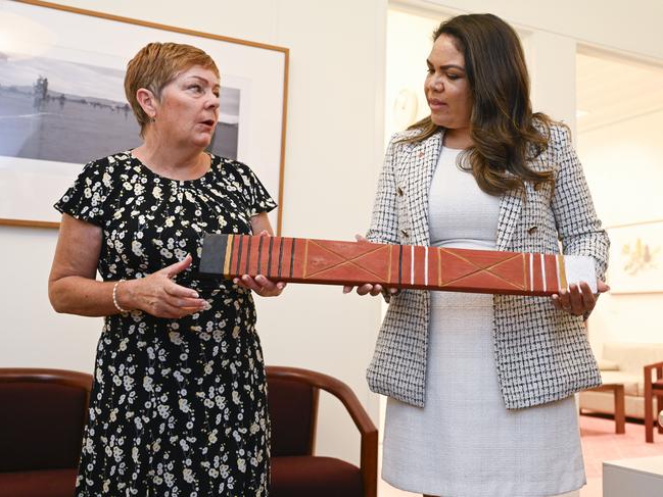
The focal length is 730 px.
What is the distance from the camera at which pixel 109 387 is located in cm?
153

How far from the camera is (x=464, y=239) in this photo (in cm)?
163

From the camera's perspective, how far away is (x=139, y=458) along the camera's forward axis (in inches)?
58.8

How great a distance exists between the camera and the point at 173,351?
153cm

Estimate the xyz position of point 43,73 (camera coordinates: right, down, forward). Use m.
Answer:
(-1.11, -0.67, 2.80)

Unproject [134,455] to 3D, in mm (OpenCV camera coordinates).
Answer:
(-406, 427, 1493)

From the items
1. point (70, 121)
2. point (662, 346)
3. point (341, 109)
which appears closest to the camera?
point (70, 121)

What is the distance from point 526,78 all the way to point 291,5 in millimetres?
1873

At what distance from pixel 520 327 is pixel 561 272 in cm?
16

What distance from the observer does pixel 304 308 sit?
323cm

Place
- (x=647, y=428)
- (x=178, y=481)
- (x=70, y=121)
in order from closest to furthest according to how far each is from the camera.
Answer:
1. (x=178, y=481)
2. (x=70, y=121)
3. (x=647, y=428)

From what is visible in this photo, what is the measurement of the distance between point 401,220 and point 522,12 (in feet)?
8.86

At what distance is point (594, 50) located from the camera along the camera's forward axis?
13.9 feet

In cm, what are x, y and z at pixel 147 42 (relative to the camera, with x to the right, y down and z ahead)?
(-76, -85, 298)

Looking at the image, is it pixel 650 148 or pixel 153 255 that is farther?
pixel 650 148

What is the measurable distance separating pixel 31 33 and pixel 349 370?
1926 mm

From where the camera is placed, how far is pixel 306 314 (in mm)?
3230

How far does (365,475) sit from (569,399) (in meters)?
1.21

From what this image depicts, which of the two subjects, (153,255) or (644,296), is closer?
(153,255)

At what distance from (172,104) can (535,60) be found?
2.87 metres

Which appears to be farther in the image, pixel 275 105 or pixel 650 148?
pixel 650 148

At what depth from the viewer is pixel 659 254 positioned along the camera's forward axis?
27.0 feet

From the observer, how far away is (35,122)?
2771 mm
